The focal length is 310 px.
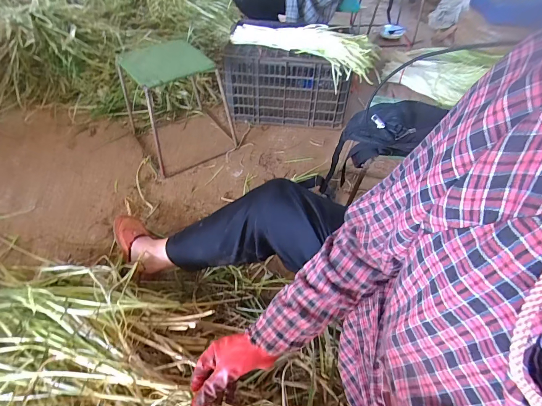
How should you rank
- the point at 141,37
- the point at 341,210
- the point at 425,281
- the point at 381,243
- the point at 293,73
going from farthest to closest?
the point at 141,37
the point at 293,73
the point at 341,210
the point at 381,243
the point at 425,281

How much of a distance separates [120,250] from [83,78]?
96.3 cm

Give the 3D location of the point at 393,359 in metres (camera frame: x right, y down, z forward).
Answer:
(0.107, 0.136, 0.268)

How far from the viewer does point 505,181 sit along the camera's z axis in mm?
181

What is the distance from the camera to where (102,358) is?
52.0cm

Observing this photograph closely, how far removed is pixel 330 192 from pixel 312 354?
50.0 centimetres

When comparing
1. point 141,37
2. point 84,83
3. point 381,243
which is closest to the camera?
point 381,243

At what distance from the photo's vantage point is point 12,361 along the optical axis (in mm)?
527

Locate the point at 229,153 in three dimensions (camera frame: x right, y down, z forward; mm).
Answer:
(-151, -182, 1121)

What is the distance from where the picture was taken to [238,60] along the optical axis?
3.587 ft

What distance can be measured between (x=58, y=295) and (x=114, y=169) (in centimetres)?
51.9

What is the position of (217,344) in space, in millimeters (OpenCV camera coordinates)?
(-77, 204, 443)

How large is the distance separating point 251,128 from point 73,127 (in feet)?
2.279

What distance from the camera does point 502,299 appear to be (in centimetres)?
18.8

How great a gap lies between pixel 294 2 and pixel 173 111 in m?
0.670

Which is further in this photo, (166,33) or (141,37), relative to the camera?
(166,33)

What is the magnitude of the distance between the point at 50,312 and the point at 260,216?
0.438m

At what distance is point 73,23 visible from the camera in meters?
1.369

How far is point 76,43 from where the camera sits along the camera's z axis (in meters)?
1.346

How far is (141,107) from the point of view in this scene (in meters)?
1.301

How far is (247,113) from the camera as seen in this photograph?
3.992 feet

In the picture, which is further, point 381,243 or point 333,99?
point 333,99

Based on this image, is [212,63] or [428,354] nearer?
[428,354]
